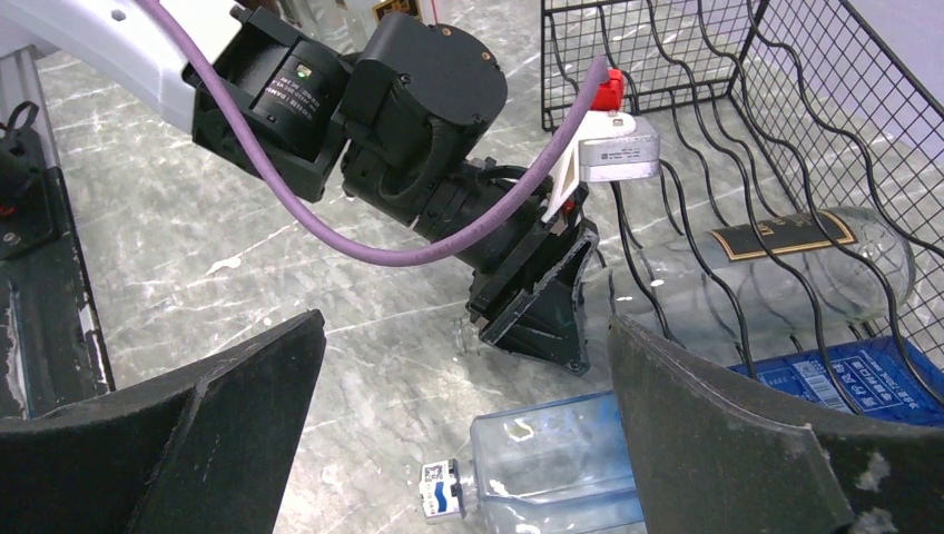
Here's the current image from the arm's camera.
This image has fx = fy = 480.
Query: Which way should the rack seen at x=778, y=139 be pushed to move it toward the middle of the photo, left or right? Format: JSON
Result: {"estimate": "left"}
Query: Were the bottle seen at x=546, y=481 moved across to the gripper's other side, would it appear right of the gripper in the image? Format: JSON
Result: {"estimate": "no"}
